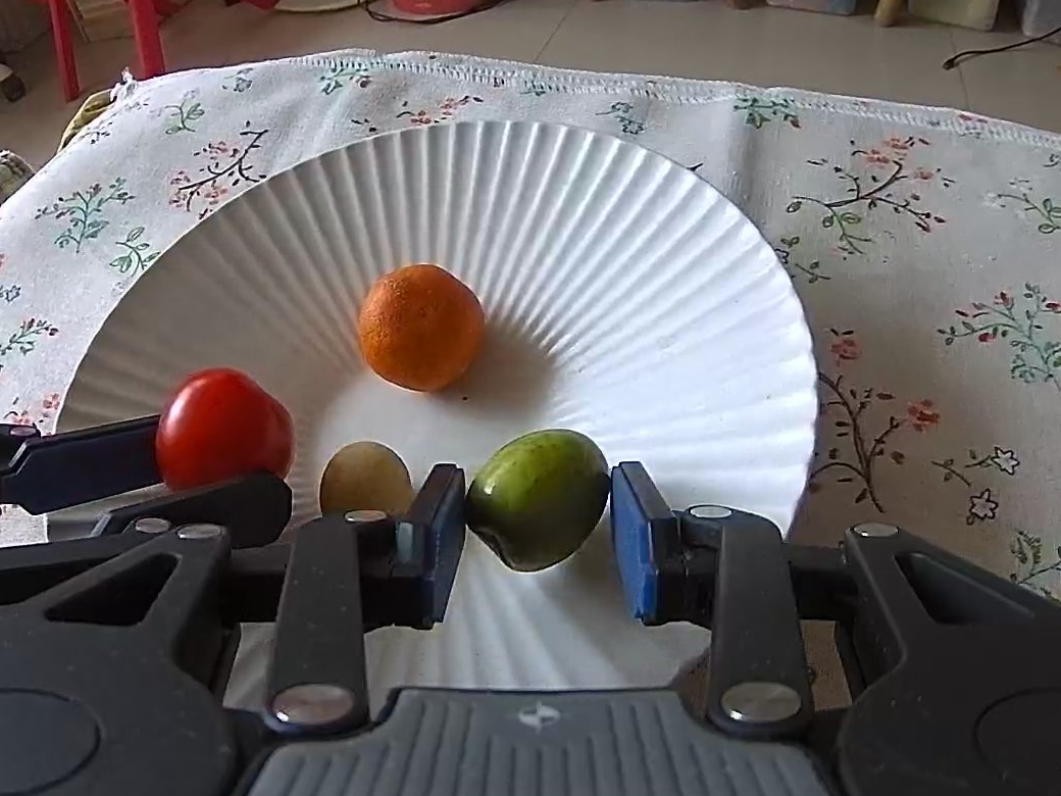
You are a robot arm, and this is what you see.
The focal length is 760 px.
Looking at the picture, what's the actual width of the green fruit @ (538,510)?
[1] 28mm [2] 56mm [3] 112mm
1
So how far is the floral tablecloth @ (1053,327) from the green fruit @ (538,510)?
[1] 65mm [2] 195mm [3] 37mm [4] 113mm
2
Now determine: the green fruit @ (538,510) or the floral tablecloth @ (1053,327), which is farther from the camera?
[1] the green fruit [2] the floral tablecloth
2
